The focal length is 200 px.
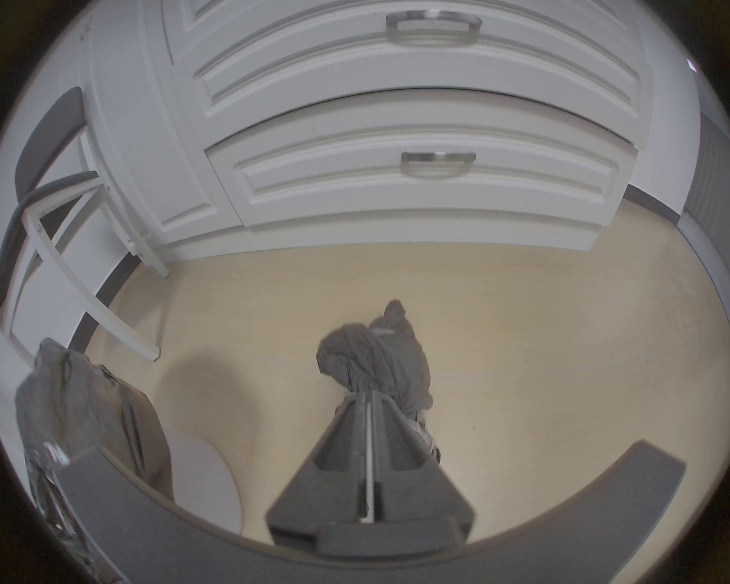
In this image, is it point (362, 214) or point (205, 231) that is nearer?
point (362, 214)

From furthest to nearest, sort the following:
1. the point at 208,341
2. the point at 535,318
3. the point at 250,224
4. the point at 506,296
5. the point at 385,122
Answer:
the point at 250,224 > the point at 208,341 > the point at 506,296 > the point at 535,318 > the point at 385,122

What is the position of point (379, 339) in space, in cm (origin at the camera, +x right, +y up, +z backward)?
(0.9, -3.1, -12.9)

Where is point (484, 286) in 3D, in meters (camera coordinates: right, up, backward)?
(0.196, 0.011, -0.294)

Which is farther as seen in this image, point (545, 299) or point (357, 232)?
point (357, 232)

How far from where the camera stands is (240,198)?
33.5 centimetres

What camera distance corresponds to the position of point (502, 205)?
277 mm

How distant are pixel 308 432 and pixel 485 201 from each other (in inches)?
16.72

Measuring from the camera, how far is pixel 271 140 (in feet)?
0.81

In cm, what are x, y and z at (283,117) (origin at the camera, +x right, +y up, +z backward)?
(-12.0, 25.7, -21.6)

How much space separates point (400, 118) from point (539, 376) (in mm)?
386

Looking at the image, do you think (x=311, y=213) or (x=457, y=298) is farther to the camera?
(x=311, y=213)

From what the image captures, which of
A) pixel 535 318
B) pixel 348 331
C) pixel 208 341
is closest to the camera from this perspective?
pixel 348 331

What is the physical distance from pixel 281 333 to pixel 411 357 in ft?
0.77

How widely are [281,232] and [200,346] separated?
290 millimetres

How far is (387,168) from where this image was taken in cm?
27.2

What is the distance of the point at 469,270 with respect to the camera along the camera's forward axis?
1.049ft

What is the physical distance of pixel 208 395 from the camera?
242mm

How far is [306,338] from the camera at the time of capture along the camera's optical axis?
0.29 meters

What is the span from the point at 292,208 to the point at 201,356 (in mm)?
329

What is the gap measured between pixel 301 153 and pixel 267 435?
1.337 feet

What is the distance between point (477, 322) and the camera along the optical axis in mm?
258

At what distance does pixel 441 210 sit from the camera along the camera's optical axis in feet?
1.04
